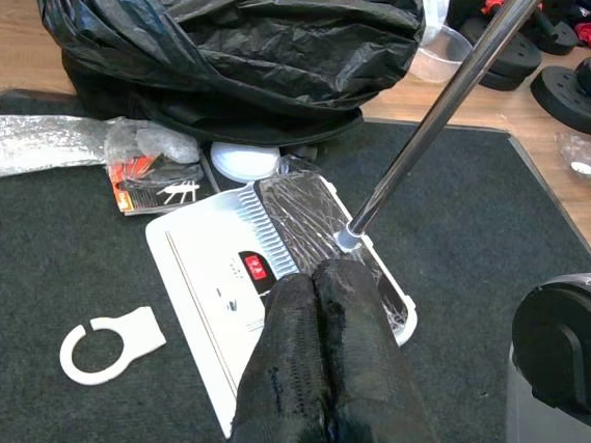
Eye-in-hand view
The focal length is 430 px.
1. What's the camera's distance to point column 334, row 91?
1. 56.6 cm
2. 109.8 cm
1. 56.6 cm
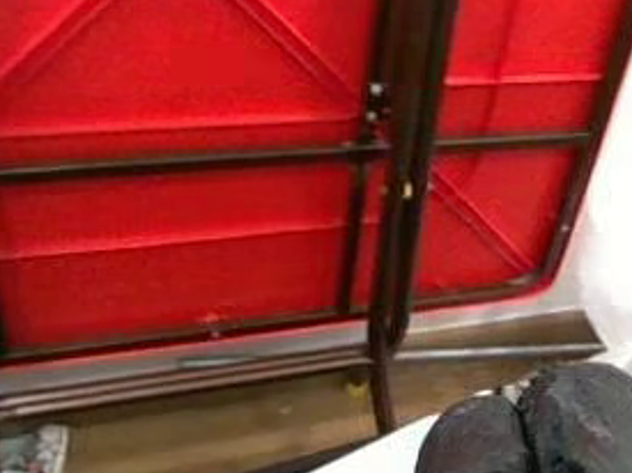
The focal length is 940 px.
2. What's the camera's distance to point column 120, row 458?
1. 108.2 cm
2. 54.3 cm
1. 108.2 cm
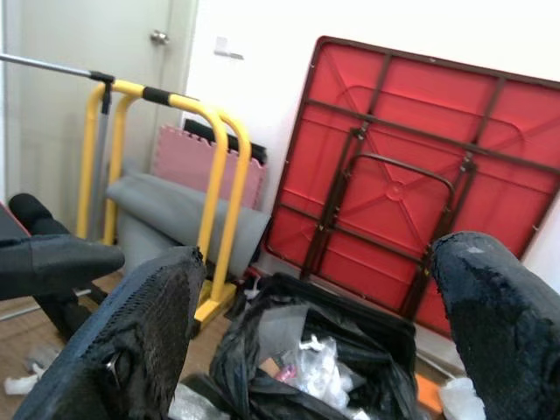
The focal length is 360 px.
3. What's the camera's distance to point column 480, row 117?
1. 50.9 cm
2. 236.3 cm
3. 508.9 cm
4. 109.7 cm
4. 109.7 cm
